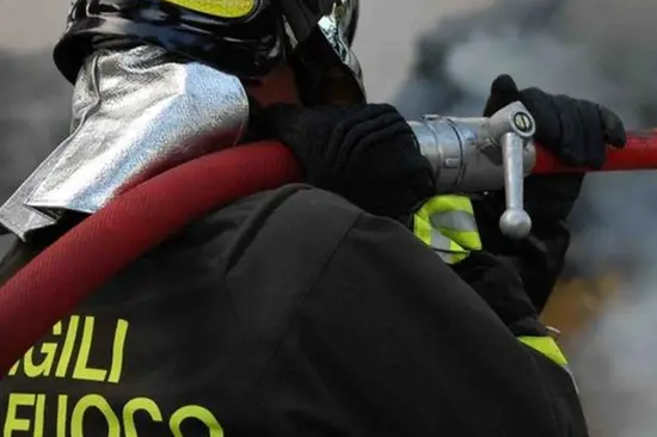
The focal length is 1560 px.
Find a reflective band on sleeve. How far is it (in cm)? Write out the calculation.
Position in the image: (448, 227)
Edge pixels: (425, 203), (470, 250)
Span in pixels = sqrt((470 - 425)^2 + (250 - 203)^2) = 65 px
Real span: about 6.0 cm
Depth = focal length * real span / span in pixels = 1560 * 6.0 / 65 = 144.0 cm
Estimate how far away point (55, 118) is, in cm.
190.3
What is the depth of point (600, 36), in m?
1.869
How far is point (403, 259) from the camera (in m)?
1.173
